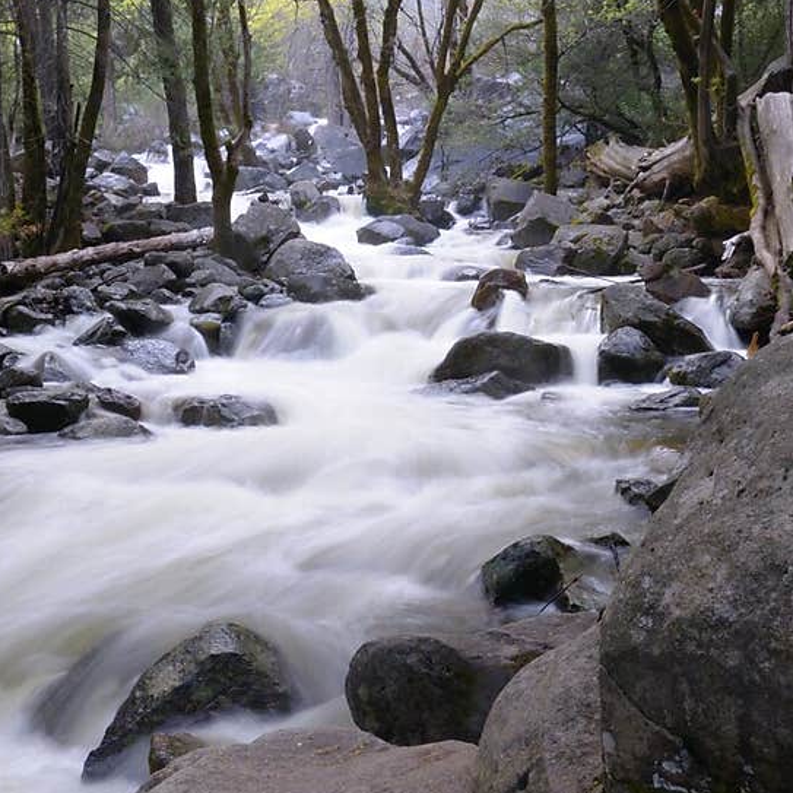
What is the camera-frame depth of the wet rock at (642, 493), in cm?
611.7
